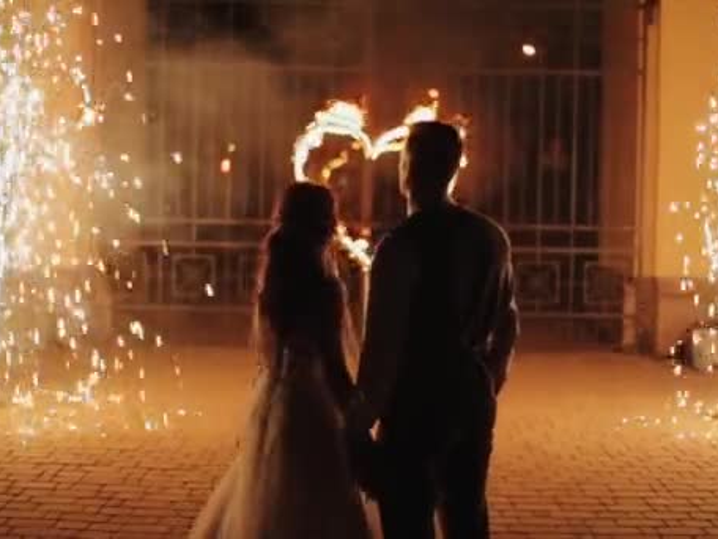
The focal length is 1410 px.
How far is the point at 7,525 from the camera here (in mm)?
6609

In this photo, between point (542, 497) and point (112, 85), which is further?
point (112, 85)

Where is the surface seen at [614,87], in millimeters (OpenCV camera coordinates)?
(2686, -1909, 14781)

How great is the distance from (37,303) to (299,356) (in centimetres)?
718

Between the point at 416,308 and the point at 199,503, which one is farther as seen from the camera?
the point at 199,503

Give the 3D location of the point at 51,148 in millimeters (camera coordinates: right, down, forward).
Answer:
(-2564, -1003, 11773)

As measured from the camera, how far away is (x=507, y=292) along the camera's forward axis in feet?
16.0

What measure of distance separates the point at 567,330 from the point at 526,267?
101 centimetres

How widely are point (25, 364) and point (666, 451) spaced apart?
5458 mm

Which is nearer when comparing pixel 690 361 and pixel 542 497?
pixel 542 497

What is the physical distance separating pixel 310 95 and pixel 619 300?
15.6 ft

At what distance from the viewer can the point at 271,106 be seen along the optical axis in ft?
52.2

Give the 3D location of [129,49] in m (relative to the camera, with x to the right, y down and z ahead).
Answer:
(-2.24, -2.15, 13.84)

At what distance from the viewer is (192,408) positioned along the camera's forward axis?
990cm

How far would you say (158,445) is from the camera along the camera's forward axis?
8.57 m

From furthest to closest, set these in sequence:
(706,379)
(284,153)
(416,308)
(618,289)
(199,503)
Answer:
(284,153) → (618,289) → (706,379) → (199,503) → (416,308)

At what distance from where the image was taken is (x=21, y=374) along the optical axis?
11102 millimetres

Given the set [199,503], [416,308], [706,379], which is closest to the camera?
[416,308]

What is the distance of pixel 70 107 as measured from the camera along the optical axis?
12406 mm

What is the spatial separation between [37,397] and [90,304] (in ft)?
9.27

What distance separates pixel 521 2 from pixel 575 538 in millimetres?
7873

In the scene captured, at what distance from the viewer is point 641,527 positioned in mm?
6840

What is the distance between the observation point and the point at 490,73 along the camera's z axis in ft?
44.4
